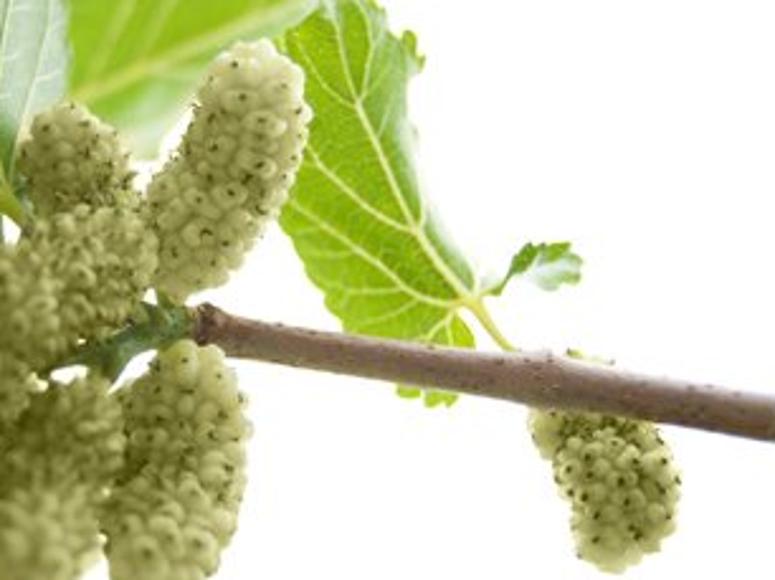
- Compute the depth of the unripe mulberry at 229,168 in camera coordinates.
- Around 23.3 cm.
- What's the range from the camera to the mulberry fruit cluster at 84,300?
- Around 22.1 cm.
- Compute the depth of the blurred leaf at 368,186 in camera coordinates.
- Around 27.9 cm.
- Is the brown branch out past 10 cm from the camera?
- Yep.
